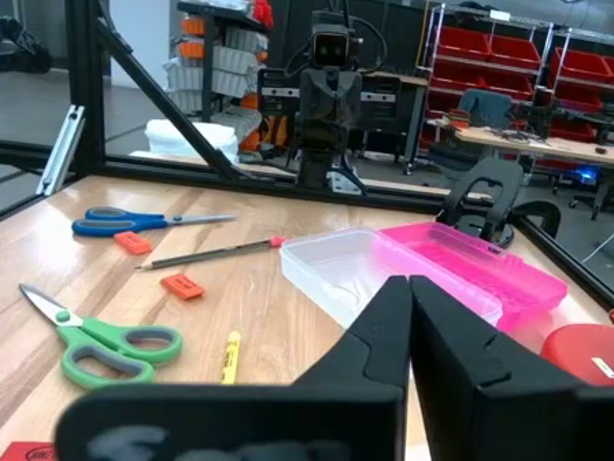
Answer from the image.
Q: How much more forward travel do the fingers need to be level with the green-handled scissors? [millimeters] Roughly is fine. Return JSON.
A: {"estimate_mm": 186}
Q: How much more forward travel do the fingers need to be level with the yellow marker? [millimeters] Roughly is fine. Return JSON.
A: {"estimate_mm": 186}
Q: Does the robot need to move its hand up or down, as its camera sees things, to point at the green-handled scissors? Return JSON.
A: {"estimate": "down"}
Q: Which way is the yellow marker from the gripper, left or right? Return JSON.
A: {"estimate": "left"}
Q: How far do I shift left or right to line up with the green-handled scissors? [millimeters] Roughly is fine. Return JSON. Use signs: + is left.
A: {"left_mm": 215}
